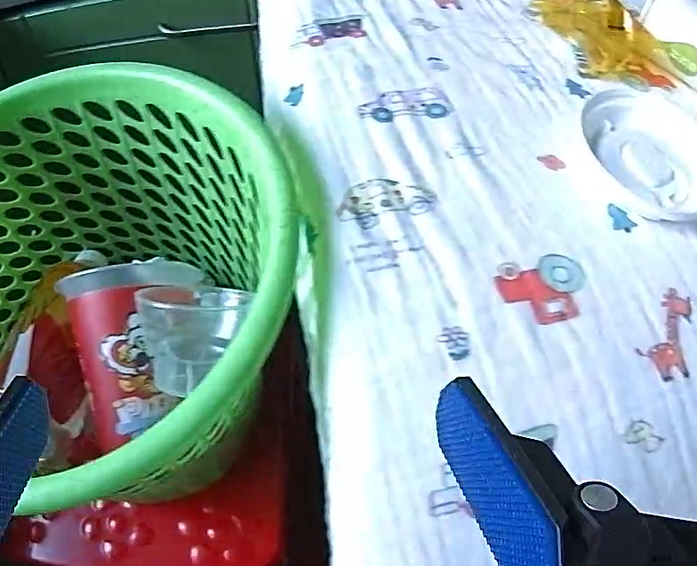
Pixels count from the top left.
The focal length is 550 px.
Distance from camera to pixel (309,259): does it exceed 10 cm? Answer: Yes.
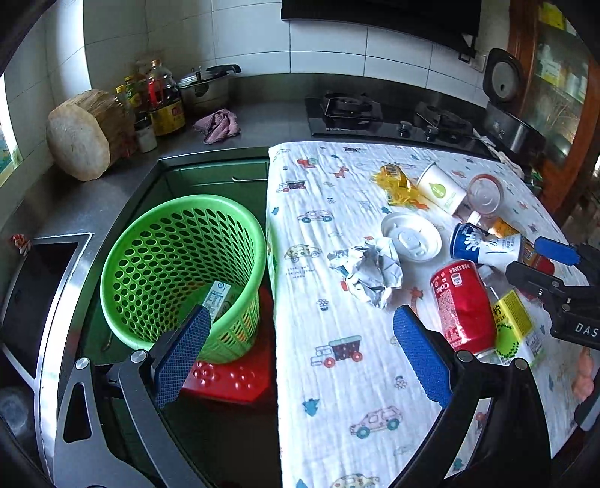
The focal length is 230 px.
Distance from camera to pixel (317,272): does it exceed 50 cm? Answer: No.
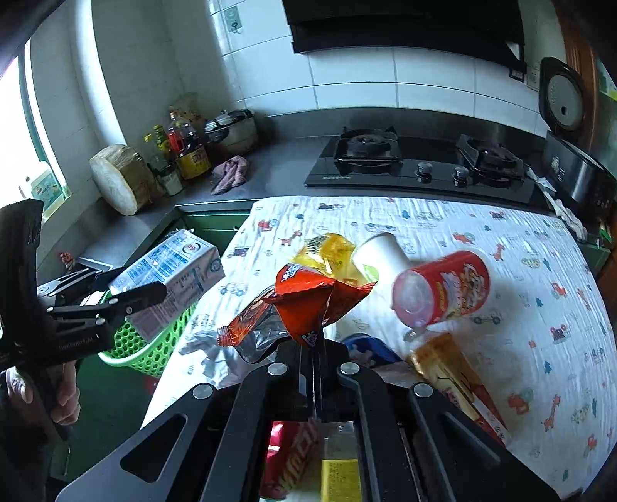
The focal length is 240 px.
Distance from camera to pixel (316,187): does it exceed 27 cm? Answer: Yes.
